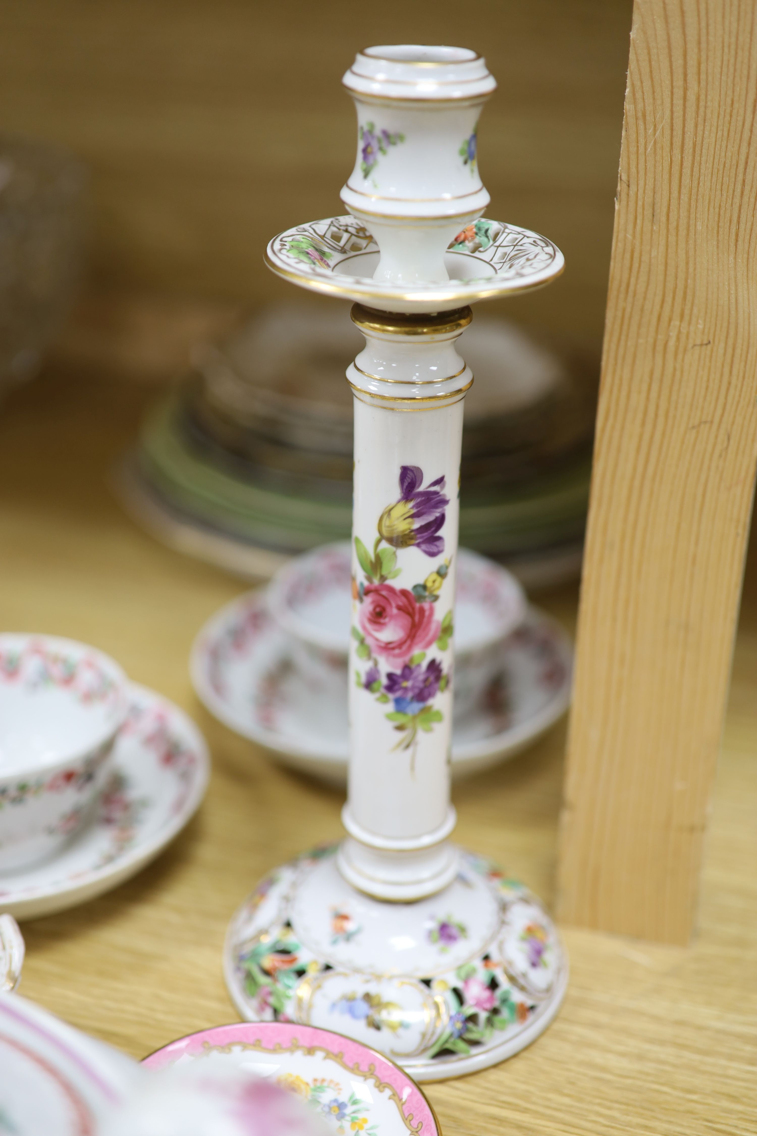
Q: What's the depth to the white saucer with floral garland at x=320, y=720? (Unit: centimeters) A rough figure will do. Just the number.
A: 60
Q: I want to know how far the tea bowl at x=329, y=618 is from the candlestick column stem at x=402, y=600. (Unit: centimeters) A rough figure will do. Just the number.
A: 17
Q: Looking at this photo, what's the depth of the porcelain candlestick at x=398, y=865? (Unit: centimeters) A rough figure will do. Just the number.
A: 49
